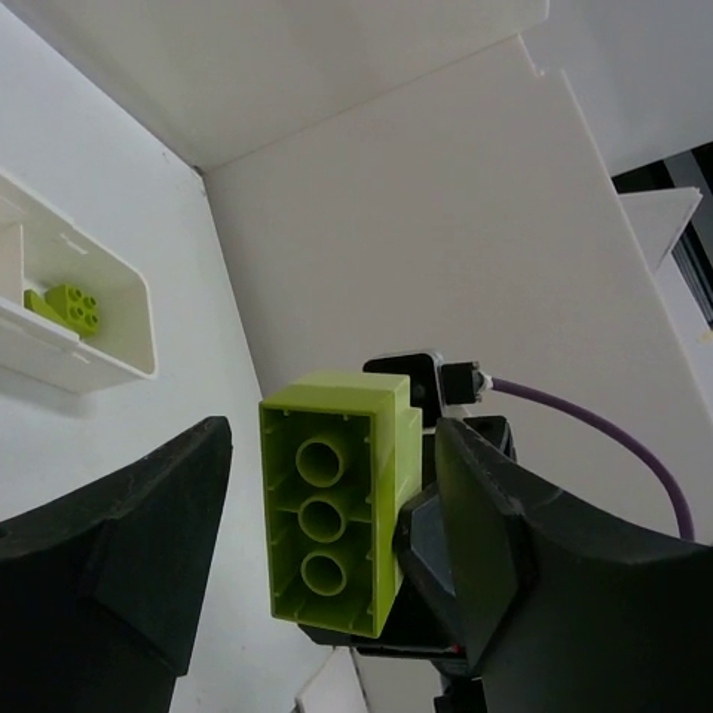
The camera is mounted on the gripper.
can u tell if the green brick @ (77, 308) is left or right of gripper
left
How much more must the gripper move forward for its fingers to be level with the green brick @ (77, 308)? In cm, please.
about 22.3 centimetres
